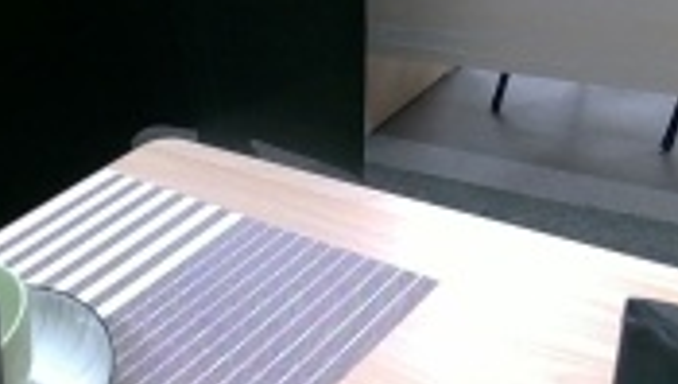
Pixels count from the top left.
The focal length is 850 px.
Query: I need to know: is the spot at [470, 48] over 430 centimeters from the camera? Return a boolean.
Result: false
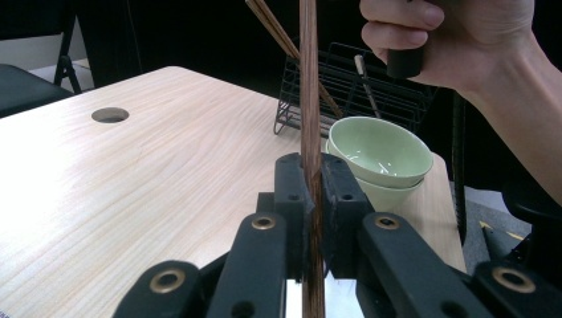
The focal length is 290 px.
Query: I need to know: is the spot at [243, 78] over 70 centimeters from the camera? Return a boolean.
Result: true
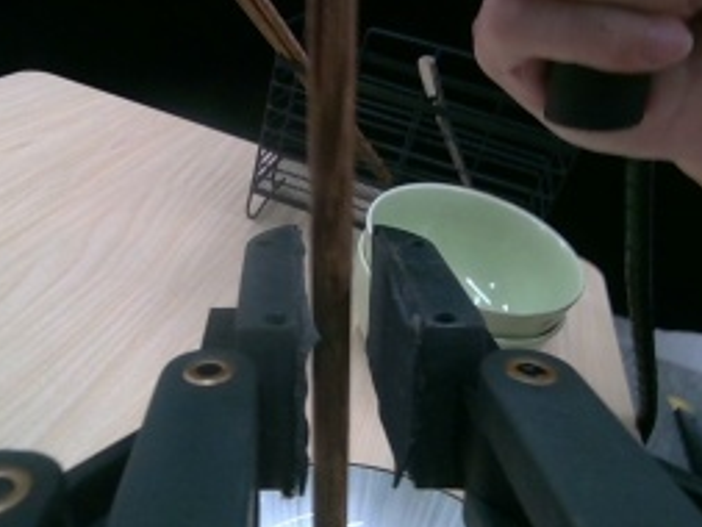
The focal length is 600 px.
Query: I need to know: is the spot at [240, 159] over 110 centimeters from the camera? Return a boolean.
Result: false
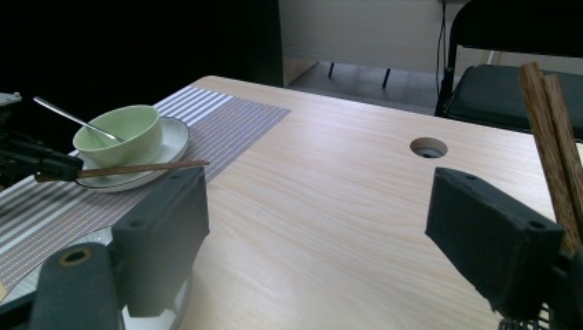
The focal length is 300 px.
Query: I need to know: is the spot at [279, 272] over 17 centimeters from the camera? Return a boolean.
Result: true
